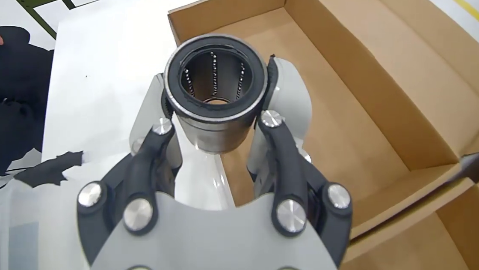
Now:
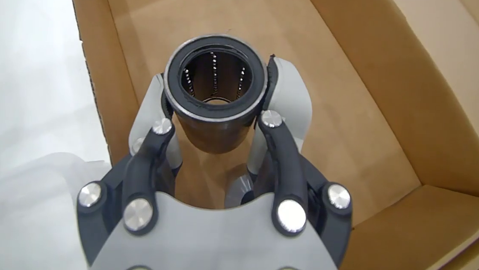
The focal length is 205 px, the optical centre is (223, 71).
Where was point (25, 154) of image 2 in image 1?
[120, 148]
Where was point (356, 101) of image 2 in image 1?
[353, 113]
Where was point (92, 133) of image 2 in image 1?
hidden
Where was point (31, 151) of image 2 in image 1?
[125, 146]
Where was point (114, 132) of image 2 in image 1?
hidden
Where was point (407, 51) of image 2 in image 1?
[378, 75]
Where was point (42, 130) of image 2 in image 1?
hidden
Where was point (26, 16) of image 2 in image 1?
[123, 57]
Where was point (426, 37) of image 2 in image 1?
[388, 66]
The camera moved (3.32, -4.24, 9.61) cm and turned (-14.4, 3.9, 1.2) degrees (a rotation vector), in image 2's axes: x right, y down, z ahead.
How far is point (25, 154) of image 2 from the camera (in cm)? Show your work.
Match in image 1: (120, 148)
Lens distortion: too large to triangulate
Depth by eye ≈ 18.4 cm
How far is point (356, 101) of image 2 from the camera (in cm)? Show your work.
Match in image 1: (353, 113)
Lens distortion: too large to triangulate
Depth by eye ≈ 17.8 cm
